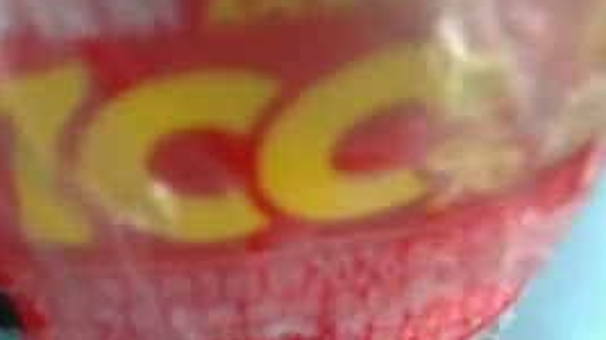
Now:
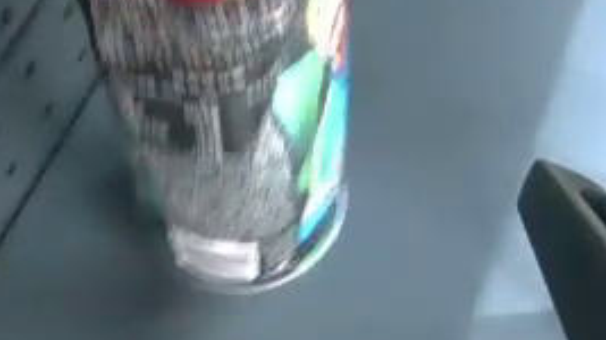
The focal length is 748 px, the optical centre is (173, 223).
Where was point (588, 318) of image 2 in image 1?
on the gripper
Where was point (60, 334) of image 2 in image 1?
out of view
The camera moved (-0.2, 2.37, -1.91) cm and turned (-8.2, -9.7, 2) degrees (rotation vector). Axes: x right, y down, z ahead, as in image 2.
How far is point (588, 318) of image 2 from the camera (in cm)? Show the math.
Match in image 1: it moves with the camera, so can't triangulate
Depth by eye ≈ 10.7 cm
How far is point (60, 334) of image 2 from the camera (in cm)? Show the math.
Match in image 1: out of view, so can't triangulate
Depth by eye ≈ 24.3 cm
